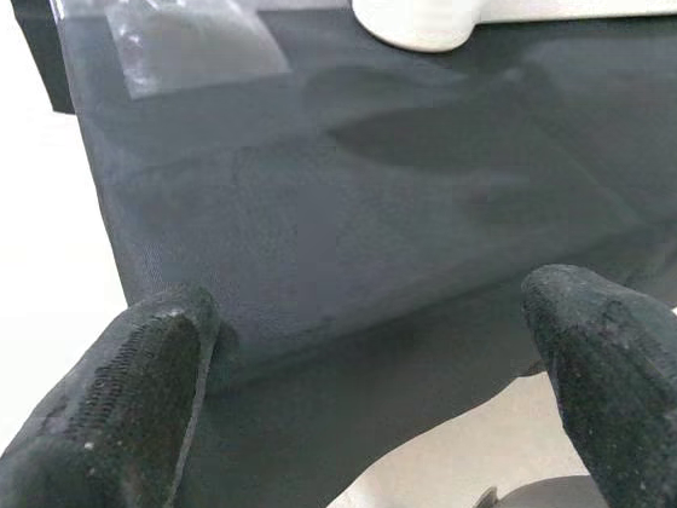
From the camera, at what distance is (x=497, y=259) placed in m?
0.147

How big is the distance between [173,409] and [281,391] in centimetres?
4.0

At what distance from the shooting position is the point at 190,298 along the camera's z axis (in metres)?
0.090

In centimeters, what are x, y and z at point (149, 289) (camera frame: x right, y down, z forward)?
(-4.5, 0.8, 11.7)

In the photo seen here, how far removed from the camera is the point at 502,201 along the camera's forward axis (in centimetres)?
16.2

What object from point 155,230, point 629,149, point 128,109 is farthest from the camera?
point 629,149

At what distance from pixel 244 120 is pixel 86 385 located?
4.52 inches

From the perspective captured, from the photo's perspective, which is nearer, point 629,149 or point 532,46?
point 629,149

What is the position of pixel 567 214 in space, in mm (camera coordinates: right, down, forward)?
(77, -13, 165)

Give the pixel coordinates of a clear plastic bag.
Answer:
[161,26]

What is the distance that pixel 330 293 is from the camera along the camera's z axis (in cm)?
12.7

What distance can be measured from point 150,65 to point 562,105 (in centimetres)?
16.4

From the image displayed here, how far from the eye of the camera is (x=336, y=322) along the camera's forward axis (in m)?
0.123

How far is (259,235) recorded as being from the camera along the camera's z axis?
134 mm

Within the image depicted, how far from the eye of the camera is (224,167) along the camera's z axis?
0.146 metres

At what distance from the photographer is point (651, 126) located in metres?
0.208

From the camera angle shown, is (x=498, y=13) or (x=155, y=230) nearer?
(x=155, y=230)

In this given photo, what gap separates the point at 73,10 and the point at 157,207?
10.7 centimetres
